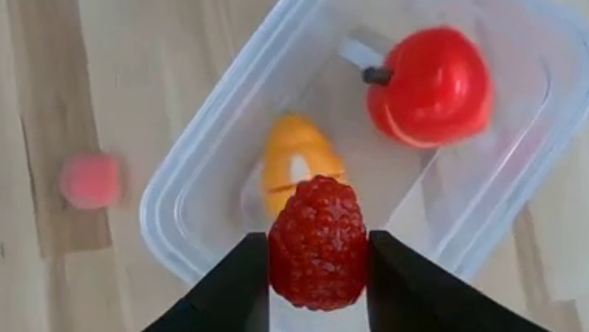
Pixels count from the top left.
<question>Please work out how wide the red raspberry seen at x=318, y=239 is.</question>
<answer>The width across the red raspberry seen at x=318, y=239 works out to 2.0 centimeters.</answer>
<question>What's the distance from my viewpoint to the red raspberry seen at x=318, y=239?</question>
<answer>The depth of the red raspberry seen at x=318, y=239 is 9.9 centimeters.</answer>
